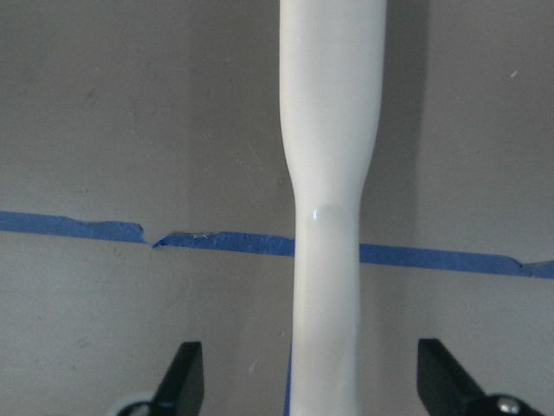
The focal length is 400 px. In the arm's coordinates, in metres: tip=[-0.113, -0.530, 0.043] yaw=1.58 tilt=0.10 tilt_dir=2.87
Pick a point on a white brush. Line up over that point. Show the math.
White brush: pixel (331, 38)
Going straight down, the gripper lands at: (308, 354)
Error right in the image ≈ 0.010 m
Error up in the image ≈ 0.119 m
Image right, in the arm's axes = (cos(yaw), sin(yaw)) = (cos(1.58), sin(1.58)) = (-0.009, 1.000)
Image up, in the arm's axes = (-sin(yaw), cos(yaw)) = (-1.000, -0.009)
Move = error right · image right + error up · image up = 0.010 · (-0.009, 1.000) + 0.119 · (-1.000, -0.009) = (-0.119, 0.009) m
New position = tip + move = (-0.113, -0.530) + (-0.119, 0.009) = (-0.232, -0.521) m
Distance to move = √((-0.119)² + 0.009²) = 0.119 m
Lined up before moving (within 0.02 m)? 0.119 ≥ 0.02, so no
